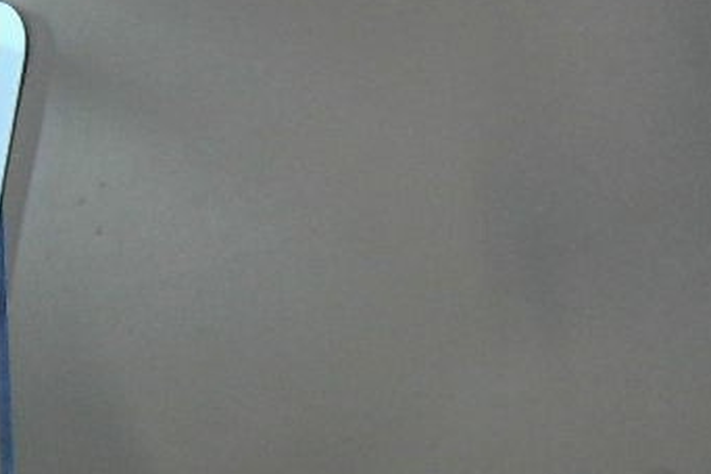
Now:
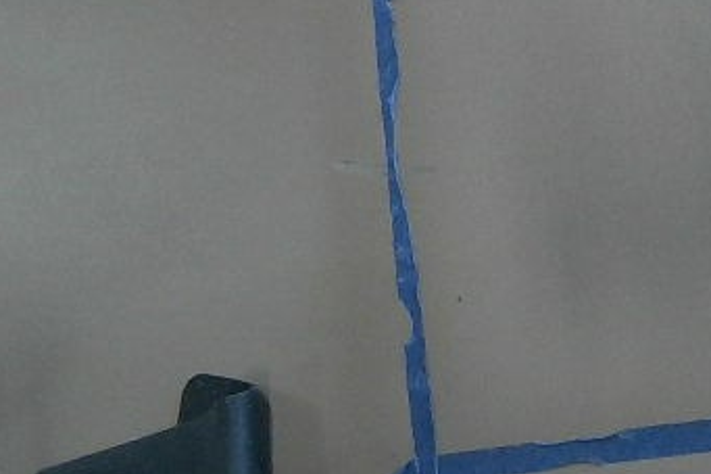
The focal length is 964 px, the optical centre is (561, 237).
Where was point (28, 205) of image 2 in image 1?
[301, 265]
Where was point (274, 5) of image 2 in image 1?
[642, 1]
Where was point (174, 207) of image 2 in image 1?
[513, 263]
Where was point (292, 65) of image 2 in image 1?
[679, 76]
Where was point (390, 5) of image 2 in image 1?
out of view
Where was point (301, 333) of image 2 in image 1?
out of view
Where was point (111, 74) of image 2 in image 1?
[407, 100]
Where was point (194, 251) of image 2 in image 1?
[550, 319]
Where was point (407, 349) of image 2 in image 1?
out of view
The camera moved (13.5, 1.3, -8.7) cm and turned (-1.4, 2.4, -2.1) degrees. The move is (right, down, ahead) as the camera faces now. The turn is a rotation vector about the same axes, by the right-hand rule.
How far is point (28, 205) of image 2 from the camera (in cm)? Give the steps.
Match in image 1: (301, 265)
Lens distortion: small
Corrected for the turn = (301, 265) rotated by (1.4, -2.4, 2.1) degrees = (257, 231)
Shift in x = 257 − 28 = 229 px
Pixels from centre = 257 − 561 = -304 px
Depth = (focal length × move right − pixels from centre × move ahead) / shift = (964 × 13.5 − (-304) × (-8.7)) / 229 = (13014 − 2644.8) / 229 = 10369.2 / 229 = 45.3 cm
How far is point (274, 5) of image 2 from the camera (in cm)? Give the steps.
Match in image 1: (642, 1)
Lens distortion: small
Corrected for the turn = (642, 1) rotated by (1.4, -2.4, 2.1) degrees = (611, -21)
Shift in x = 611 − 274 = 337 px
Pixels from centre = 611 − 561 = 50 px
Depth = (focal length × move right − pixels from centre × move ahead) / shift = (964 × 13.5 − 50 × (-8.7)) / 337 = (13014 − (-435)) / 337 = 13449 / 337 = 39.9 cm
